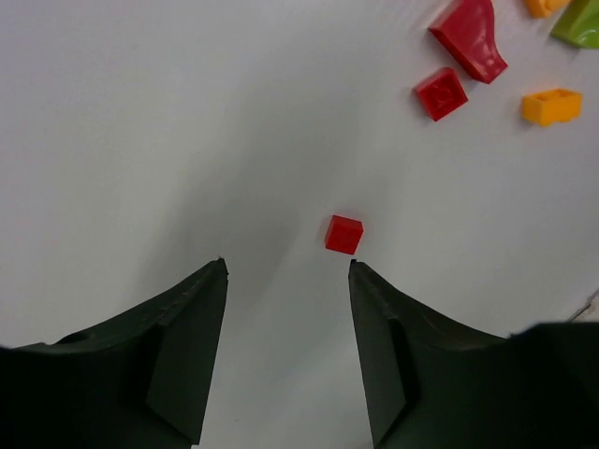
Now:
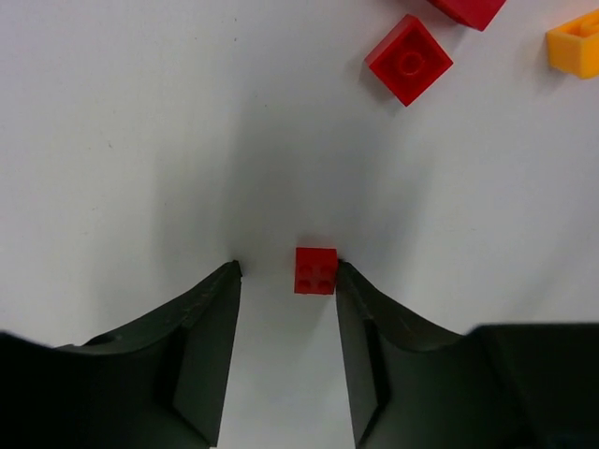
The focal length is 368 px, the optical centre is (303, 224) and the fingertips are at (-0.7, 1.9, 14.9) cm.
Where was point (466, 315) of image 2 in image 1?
[435, 296]
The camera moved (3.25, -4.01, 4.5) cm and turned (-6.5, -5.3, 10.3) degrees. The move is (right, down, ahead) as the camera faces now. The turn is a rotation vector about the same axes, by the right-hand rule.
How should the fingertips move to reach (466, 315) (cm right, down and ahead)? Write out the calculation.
Same point in image 1: (435, 296)
Lens distortion: small
Without the rotation = (435, 296) rotated by (6.5, 5.3, -10.3) degrees = (480, 227)
Shift in y = 227 - 315 = -88 px
Pixels from centre = 227 - 224 = 3 px
Depth = (focal length * move down - pixels from centre * move ahead) / shift = (368 * (-4.01) - 3 * 4.5) / (-88) = (-1475.68 - 13.5) / (-88) = -1489.18 / (-88) = 16.9 cm
Right of the camera = (x - centre x) * depth / focal length = (466 - 303) * 16.9 / 368 = 7.5 cm
Down from the camera = (y - centre y) * depth / focal length = (315 - 224) * 16.9 / 368 = 4.2 cm
Offset = (right, down, depth) - fingertips = (7.5, 4.2, 16.9) - (-0.7, 1.9, 14.9) = (8.2, 2.3, 2.0) cm
Between the fingers? no
